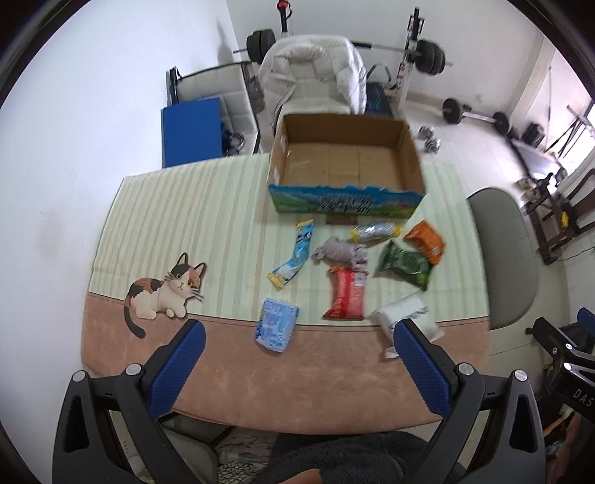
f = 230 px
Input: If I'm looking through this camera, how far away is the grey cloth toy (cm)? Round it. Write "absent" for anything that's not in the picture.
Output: 45 centimeters.
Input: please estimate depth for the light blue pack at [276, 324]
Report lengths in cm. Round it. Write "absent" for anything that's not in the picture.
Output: 41 centimeters.
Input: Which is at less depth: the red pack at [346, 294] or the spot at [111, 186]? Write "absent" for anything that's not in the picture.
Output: The red pack at [346, 294].
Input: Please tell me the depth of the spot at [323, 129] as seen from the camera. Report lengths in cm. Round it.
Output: 55 centimeters.
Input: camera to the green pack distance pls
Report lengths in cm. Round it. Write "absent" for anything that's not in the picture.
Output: 44 centimeters.
